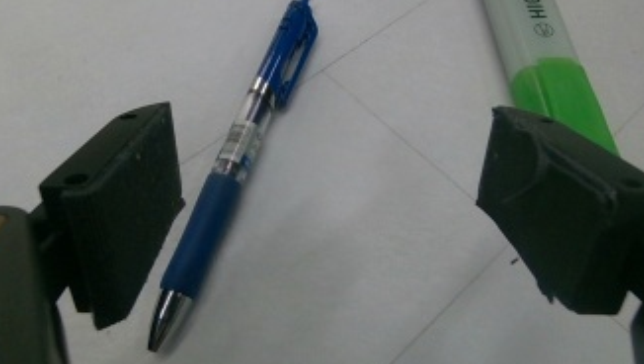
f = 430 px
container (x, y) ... not visible
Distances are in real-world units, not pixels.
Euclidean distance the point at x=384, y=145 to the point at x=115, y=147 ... 9.3 cm
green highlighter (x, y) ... x=544, y=44
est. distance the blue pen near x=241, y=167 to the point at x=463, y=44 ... 10.4 cm
